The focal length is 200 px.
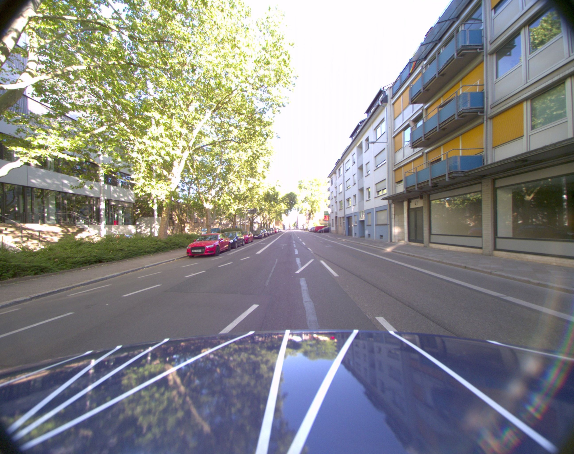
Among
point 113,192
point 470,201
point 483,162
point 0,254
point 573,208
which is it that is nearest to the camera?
point 0,254

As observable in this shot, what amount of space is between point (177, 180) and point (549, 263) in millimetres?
19433

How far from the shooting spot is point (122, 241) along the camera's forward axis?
11964 mm

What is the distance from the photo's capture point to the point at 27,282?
6574mm

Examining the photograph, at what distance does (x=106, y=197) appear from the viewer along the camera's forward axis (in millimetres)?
23557

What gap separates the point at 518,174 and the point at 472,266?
3.88 meters

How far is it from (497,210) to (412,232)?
607 cm

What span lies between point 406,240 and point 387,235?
3.02 m

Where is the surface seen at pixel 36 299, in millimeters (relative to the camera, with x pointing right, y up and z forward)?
(-6695, -1856, 5355)

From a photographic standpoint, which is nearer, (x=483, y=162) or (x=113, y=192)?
(x=483, y=162)

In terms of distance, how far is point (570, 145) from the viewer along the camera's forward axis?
552 centimetres

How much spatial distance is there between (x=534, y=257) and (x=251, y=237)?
20831 millimetres

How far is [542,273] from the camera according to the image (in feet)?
20.7

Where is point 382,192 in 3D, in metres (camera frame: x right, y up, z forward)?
(8.95, 3.46, 19.20)

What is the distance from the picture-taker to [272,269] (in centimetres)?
829

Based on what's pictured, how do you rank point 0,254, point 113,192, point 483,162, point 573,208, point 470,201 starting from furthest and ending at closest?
point 113,192, point 573,208, point 470,201, point 483,162, point 0,254

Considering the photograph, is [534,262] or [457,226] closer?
[534,262]

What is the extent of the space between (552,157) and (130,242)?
19.0 m

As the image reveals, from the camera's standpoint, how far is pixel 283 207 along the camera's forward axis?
60.9 m

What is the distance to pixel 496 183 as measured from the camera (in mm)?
8548

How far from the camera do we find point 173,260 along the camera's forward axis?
1170 cm

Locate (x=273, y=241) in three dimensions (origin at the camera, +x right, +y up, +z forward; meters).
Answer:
(-1.89, -1.51, 25.90)

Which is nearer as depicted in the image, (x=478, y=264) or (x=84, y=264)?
(x=478, y=264)
